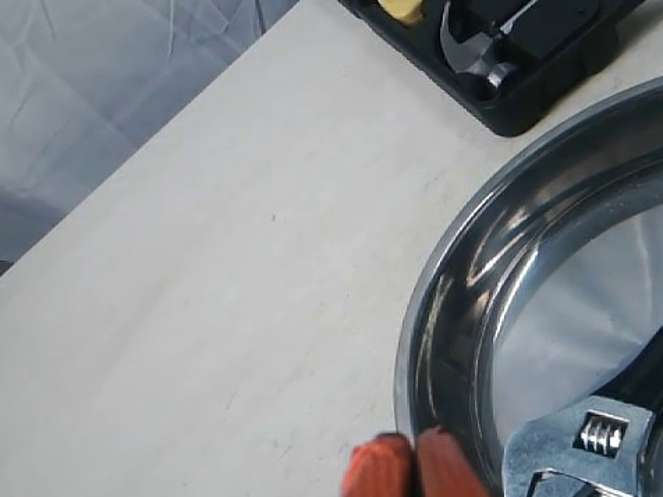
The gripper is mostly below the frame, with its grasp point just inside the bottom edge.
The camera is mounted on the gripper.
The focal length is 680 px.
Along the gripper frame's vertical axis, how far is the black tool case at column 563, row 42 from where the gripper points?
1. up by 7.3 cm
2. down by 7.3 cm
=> 1
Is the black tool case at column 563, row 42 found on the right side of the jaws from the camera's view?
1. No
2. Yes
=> 2
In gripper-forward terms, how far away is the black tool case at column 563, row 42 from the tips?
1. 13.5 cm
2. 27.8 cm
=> 2
